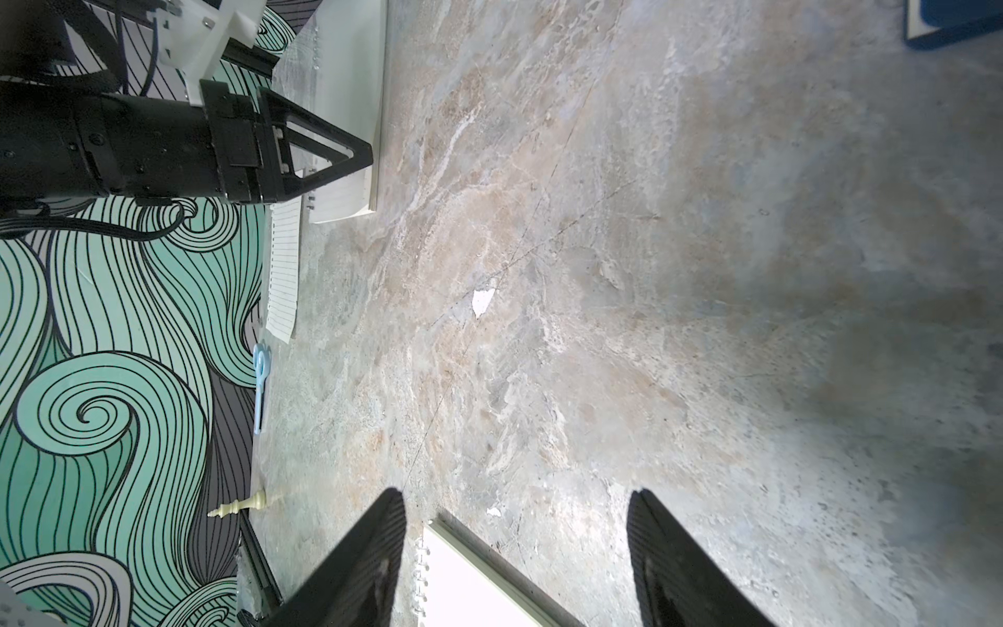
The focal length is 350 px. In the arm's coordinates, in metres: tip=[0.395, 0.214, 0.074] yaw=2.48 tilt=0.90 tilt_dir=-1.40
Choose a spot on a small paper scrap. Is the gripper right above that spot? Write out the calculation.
Small paper scrap: at (482, 301)
Where the gripper would land: (627, 453)
Error right in the image ≈ -0.087 m
Error up in the image ≈ 0.066 m
Image right, in the arm's axes = (cos(yaw), sin(yaw)) = (cos(2.48), sin(2.48)) = (-0.789, 0.614)
Image up, in the arm's axes = (-sin(yaw), cos(yaw)) = (-0.614, -0.789)
Move = error right * image right + error up * image up = -0.087 * (-0.789, 0.614) + 0.066 * (-0.614, -0.789) = (0.028, -0.105) m
Goal = tip + move = (0.395, 0.214) + (0.028, -0.105) = (0.423, 0.109) m
Length of the move = sqrt(0.028^2 + (-0.105)^2) = 0.109 m
Lined up (within 0.02 m)? 0.109 >= 0.02, so no
